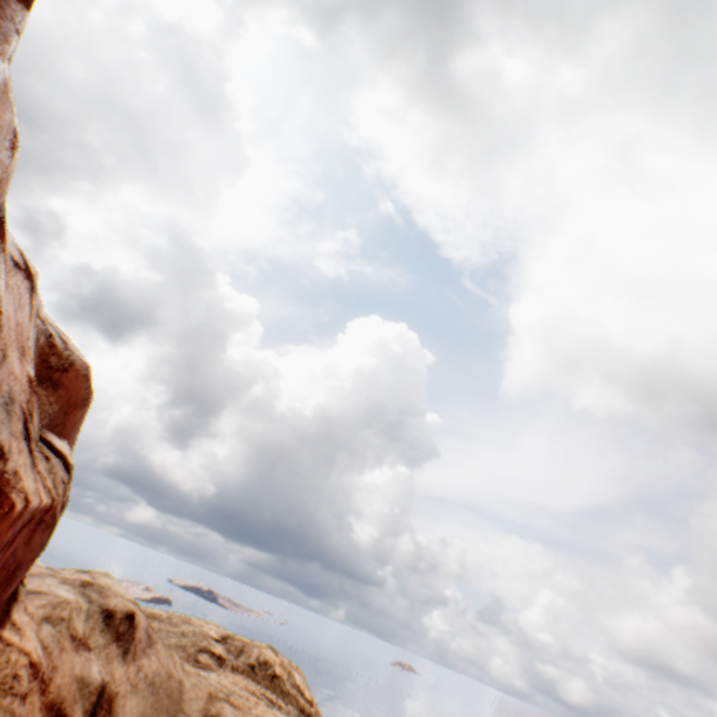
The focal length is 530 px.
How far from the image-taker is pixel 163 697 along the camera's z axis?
31.5 ft

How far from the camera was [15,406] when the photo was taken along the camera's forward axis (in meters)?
6.45

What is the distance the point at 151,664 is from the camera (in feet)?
33.3

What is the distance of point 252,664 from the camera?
1338 cm

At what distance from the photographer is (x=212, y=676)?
11.6 metres

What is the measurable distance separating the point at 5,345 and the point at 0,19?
127 inches

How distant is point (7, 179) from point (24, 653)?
16.8 feet

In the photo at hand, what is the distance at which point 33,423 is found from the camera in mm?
7260

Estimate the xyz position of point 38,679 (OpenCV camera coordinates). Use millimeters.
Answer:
(-3513, 3561, 6867)

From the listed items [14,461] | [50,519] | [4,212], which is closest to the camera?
[4,212]

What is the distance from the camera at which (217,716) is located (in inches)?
376

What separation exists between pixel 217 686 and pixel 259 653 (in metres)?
3.43

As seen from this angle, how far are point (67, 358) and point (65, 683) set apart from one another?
4660 mm

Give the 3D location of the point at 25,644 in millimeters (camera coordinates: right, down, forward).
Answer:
(-3655, 3159, 6832)

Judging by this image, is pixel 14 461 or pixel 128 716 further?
pixel 128 716

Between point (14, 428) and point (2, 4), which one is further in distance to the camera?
point (14, 428)

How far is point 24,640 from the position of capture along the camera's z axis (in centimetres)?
687

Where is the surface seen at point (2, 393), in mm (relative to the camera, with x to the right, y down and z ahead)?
(-3617, 290, 6077)

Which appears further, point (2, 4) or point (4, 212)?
point (4, 212)

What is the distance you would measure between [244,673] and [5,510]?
9.50 m

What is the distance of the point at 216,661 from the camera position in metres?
13.0

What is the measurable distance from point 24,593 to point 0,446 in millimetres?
3075

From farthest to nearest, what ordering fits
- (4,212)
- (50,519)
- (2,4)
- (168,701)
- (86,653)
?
(168,701) → (86,653) → (50,519) → (4,212) → (2,4)
